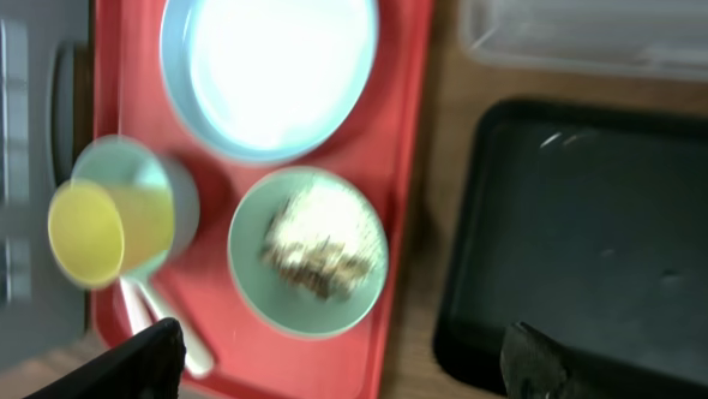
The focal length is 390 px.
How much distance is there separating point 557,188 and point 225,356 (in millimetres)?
313

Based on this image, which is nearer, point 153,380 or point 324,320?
point 153,380

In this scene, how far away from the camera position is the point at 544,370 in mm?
77

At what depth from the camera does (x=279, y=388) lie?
34.6 cm

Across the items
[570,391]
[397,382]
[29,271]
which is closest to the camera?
[570,391]

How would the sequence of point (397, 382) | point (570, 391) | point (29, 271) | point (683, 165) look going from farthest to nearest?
point (29, 271) → point (397, 382) → point (683, 165) → point (570, 391)

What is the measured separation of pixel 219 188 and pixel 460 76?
0.218 metres

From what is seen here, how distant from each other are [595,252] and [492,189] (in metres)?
0.076

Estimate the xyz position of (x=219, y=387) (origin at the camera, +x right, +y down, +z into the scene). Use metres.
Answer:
(-0.125, 0.174, 0.355)

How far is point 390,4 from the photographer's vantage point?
27.8cm

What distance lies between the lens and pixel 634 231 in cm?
24.9

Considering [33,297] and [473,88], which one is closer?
[473,88]

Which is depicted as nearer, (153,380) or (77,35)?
(153,380)

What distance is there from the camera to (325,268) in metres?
0.292

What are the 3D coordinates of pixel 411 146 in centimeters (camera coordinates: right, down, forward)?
(3.9, -3.7, 27.2)

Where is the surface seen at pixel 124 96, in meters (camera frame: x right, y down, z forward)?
(-0.219, -0.098, 0.360)

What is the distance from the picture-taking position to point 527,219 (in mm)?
267

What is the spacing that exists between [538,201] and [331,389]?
224 millimetres

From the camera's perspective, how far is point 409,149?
27.3cm

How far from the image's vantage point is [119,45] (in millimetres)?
355

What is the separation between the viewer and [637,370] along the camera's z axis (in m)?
0.259

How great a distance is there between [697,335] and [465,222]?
154mm

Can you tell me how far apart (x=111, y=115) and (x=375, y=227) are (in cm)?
28.0
